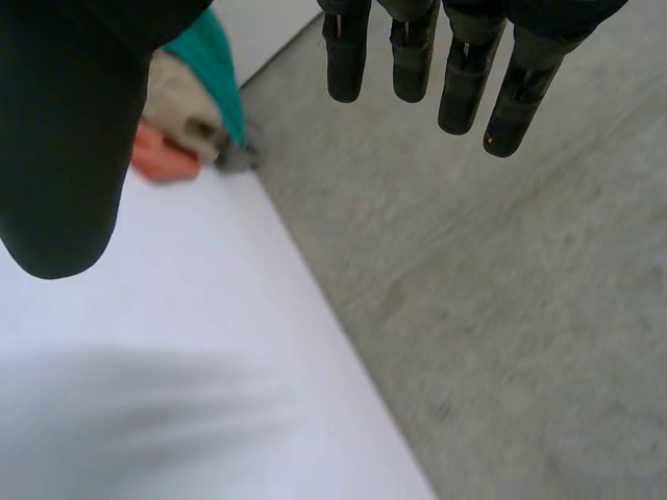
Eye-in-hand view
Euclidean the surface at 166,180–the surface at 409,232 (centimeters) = 38.0
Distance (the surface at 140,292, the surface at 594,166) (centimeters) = 60.1
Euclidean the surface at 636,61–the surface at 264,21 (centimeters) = 65.4
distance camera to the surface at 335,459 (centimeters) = 40.0
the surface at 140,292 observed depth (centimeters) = 32.1
